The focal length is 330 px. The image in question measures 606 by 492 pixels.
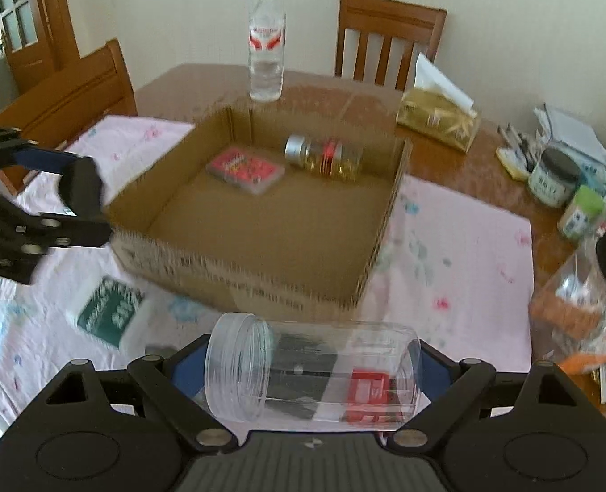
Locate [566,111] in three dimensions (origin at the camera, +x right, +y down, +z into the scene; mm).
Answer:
(1041, -561, 939)

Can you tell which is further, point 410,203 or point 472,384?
point 410,203

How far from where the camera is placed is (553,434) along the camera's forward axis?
0.145 ft

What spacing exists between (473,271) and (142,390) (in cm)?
34.8

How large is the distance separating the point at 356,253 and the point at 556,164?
0.336 metres

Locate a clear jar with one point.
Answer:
(311,373)

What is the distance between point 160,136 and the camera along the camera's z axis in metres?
0.485

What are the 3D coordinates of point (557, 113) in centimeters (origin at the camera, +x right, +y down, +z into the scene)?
(94.8, -51.9, 90.9)

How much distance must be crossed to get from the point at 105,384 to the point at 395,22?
1275 millimetres

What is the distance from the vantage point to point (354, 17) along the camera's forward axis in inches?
38.86

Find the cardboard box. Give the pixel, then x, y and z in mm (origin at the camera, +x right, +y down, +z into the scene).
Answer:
(252,225), at (-53, -22, 350)

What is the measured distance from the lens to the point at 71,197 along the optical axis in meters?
0.190

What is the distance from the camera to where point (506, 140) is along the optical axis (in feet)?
1.720

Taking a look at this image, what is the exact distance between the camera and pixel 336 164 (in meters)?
0.378

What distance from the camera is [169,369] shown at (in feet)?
0.318

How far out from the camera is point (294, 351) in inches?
4.45

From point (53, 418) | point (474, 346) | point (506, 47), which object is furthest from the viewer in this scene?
point (506, 47)

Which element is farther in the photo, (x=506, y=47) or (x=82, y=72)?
(x=506, y=47)

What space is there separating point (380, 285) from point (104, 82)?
717 millimetres
